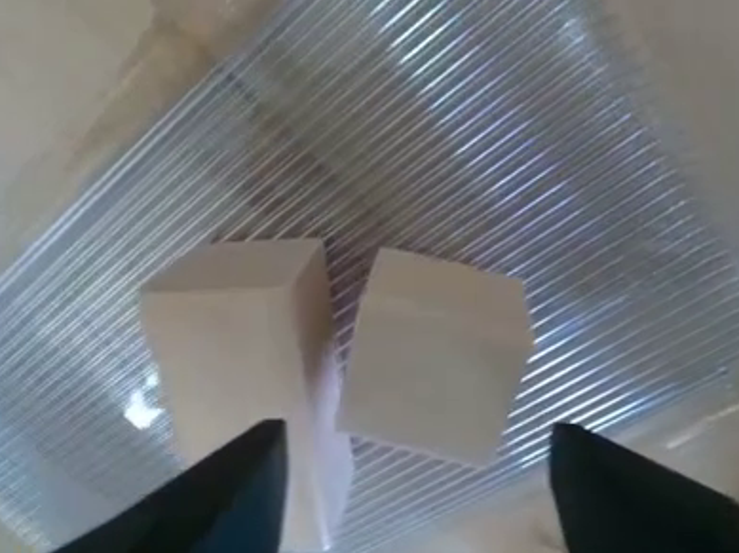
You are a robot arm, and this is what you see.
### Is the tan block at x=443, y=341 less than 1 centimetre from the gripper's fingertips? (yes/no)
no

